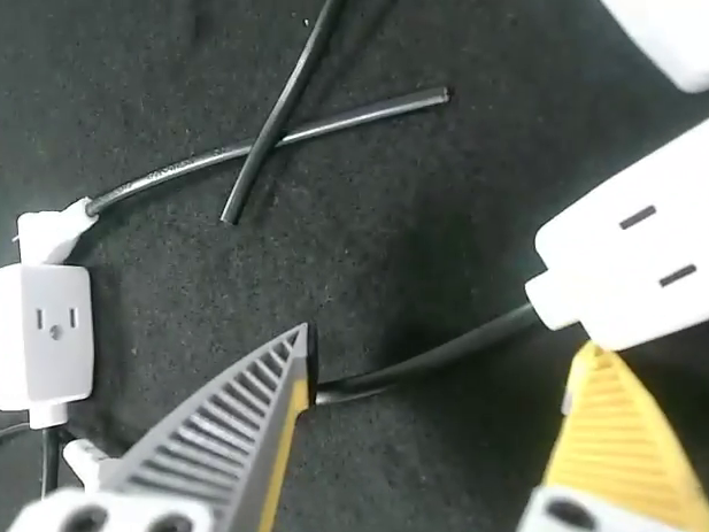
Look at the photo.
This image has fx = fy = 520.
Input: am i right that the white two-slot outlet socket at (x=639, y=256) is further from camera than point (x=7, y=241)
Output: No
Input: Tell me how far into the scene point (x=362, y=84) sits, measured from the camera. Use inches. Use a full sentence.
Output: The z-distance from the camera to point (x=362, y=84) is 5.6 inches.
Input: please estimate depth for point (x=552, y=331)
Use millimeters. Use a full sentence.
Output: The camera is separated from point (x=552, y=331) by 119 millimeters.
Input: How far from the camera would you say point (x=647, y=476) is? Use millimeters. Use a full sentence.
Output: The camera sees point (x=647, y=476) at a depth of 82 millimeters.
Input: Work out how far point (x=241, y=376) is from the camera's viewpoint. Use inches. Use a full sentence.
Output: Along the camera's viewing axis, point (x=241, y=376) is 4.3 inches out.
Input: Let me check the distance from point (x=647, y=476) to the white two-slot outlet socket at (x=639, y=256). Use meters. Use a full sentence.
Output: The actual distance between point (x=647, y=476) and the white two-slot outlet socket at (x=639, y=256) is close to 0.036 meters.
